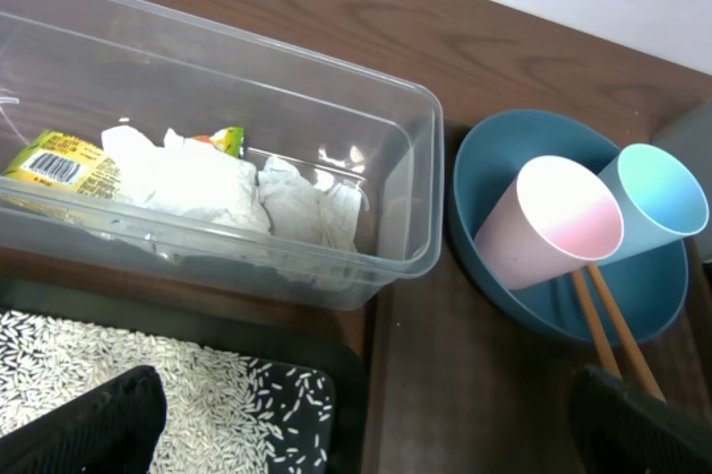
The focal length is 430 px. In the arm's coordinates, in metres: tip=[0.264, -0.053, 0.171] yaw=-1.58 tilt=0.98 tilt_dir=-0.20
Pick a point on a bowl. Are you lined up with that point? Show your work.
Bowl: at (520, 136)
Spot straight below the gripper: (273, 436)
Gap right in the image ~ 0.184 m
Gap up in the image ~ 0.244 m
Image right, in the arm's axes = (cos(yaw), sin(yaw)) = (cos(-1.58), sin(-1.58)) = (-0.009, -1.000)
Image up, in the arm's axes = (-sin(yaw), cos(yaw)) = (1.000, -0.009)
Move = gap right * image right + gap up * image up = 0.184 * (-0.009, -1.000) + 0.244 * (1.000, -0.009) = (0.242, -0.186) m
Target = tip + move = (0.264, -0.053) + (0.242, -0.186) = (0.506, -0.239) m
Length of the move = sqrt(0.242**2 + (-0.186)**2) = 0.305 m
Lined up (within 0.02 m)? 0.305 >= 0.02, so no
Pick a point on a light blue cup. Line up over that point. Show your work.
Light blue cup: at (654, 186)
Spot straight below the gripper: (273, 436)
Gap right in the image ~ 0.265 m
Gap up in the image ~ 0.180 m
Image right, in the arm's axes = (cos(yaw), sin(yaw)) = (cos(-1.58), sin(-1.58)) = (-0.009, -1.000)
Image up, in the arm's axes = (-sin(yaw), cos(yaw)) = (1.000, -0.009)
Move = gap right * image right + gap up * image up = 0.265 * (-0.009, -1.000) + 0.180 * (1.000, -0.009) = (0.178, -0.267) m
Target = tip + move = (0.264, -0.053) + (0.178, -0.267) = (0.442, -0.320) m
Length of the move = sqrt(0.178**2 + (-0.267)**2) = 0.321 m
Lined up before the move (within 0.02 m)? 0.321 >= 0.02, so no
